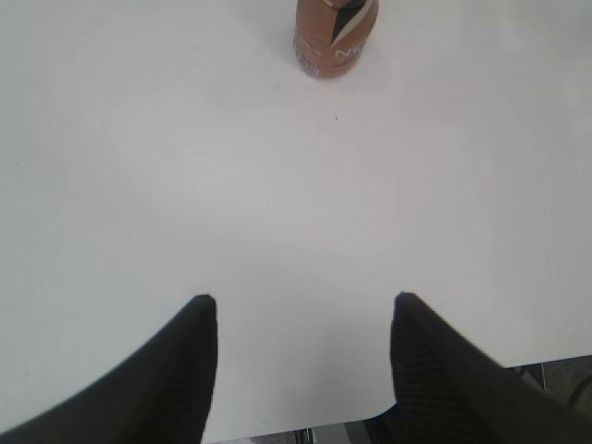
how should the end effector move to reach the coffee near column 336, row 37, relative to itself Answer: right: 2.3 centimeters, up: 6.9 centimeters, forward: 22.7 centimeters
